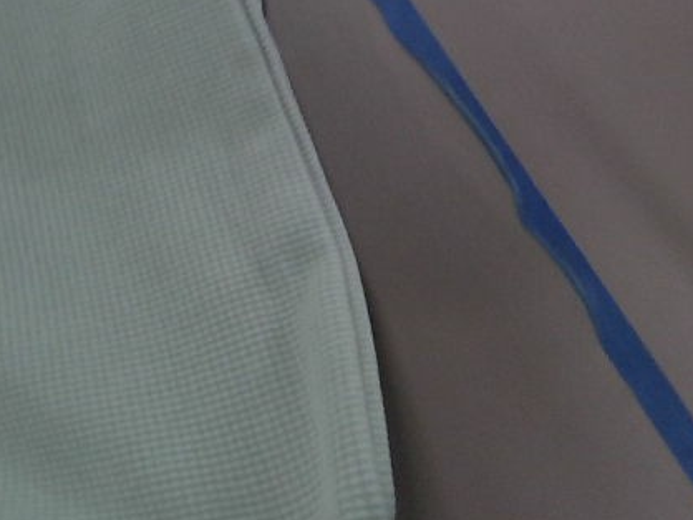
| the point at (410, 338) depth (from camera) | 22 cm |
| the point at (305, 373) distance from lens | 21 cm |
| distance between the point at (410, 338) and the point at (529, 313) | 3 cm |
